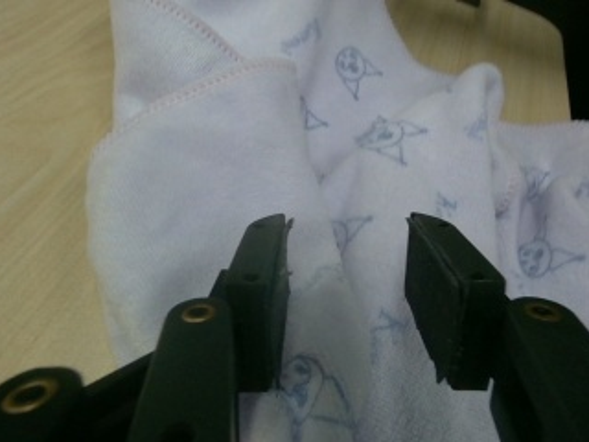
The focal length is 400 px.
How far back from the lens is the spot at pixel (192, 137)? about 11.7 centimeters
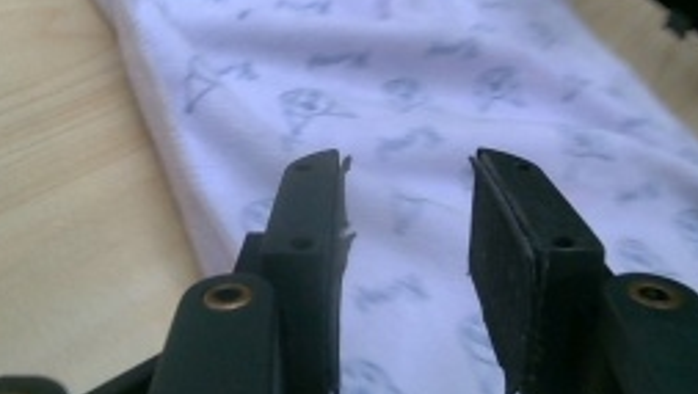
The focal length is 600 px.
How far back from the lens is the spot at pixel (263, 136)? about 20.9 centimeters
